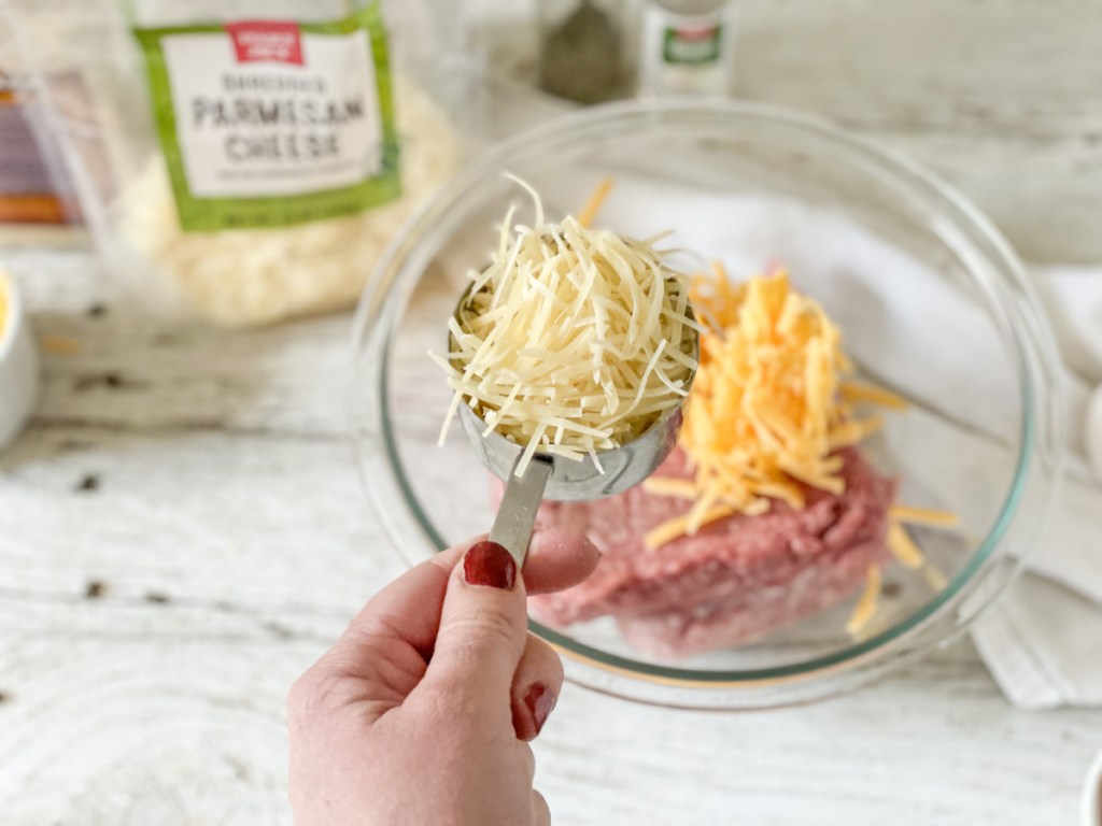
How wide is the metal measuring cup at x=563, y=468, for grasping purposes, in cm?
6.7 cm
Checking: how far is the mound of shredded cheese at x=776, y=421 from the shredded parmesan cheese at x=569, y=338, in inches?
4.1 in
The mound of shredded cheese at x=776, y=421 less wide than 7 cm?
no
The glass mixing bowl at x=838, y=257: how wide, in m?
0.258 m
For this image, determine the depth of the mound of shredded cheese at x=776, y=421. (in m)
0.519 m
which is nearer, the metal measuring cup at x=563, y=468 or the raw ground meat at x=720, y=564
the metal measuring cup
